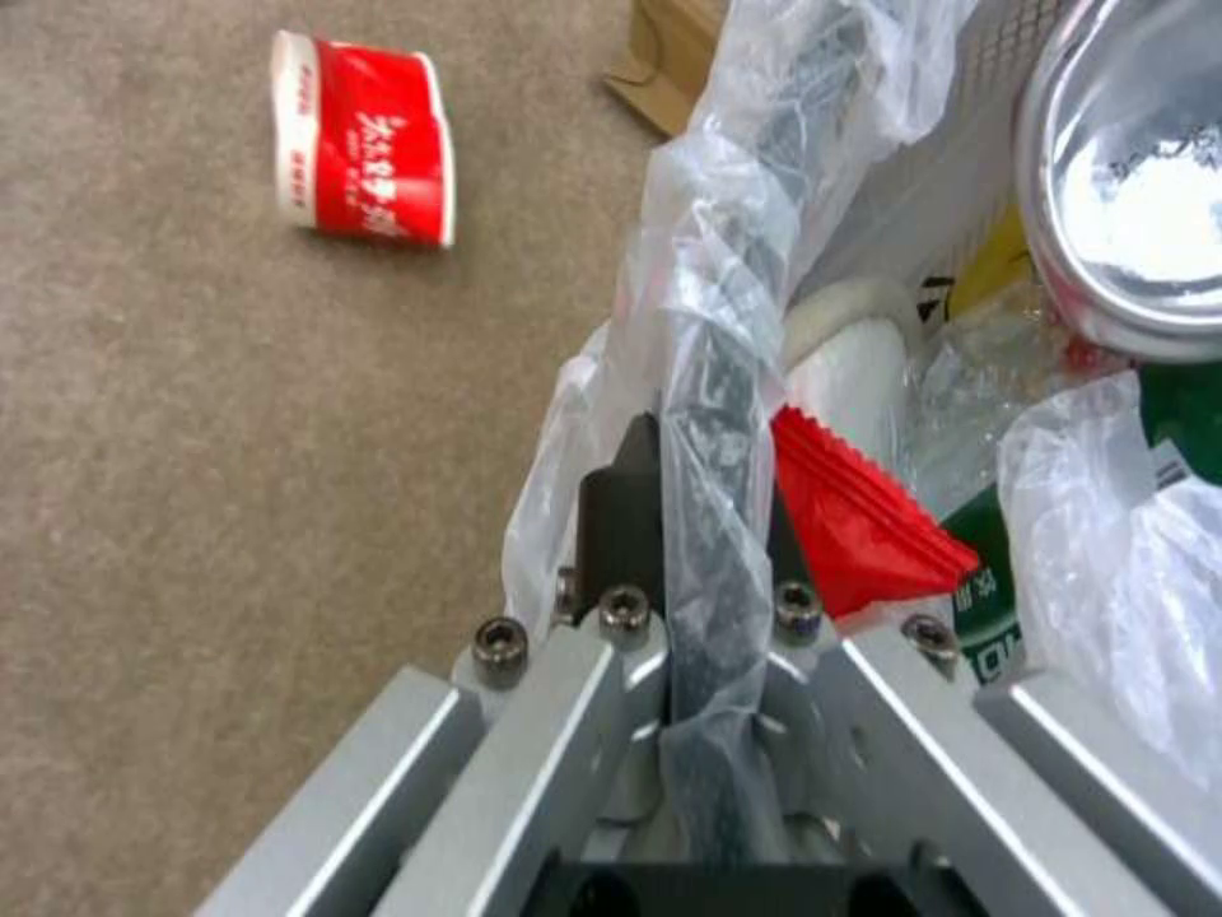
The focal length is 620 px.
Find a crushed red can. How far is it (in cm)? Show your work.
Location: (363, 129)
Endpoints: (276, 138), (449, 138)
Span in the image = 449 - 276 = 173 px
Actual span ~ 10.1 cm
Distance = focal length * actual span / span in the image = 620 * 10.1 / 173 = 36.2 cm
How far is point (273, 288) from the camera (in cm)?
40.7
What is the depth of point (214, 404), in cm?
37.3
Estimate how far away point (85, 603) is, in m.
0.32
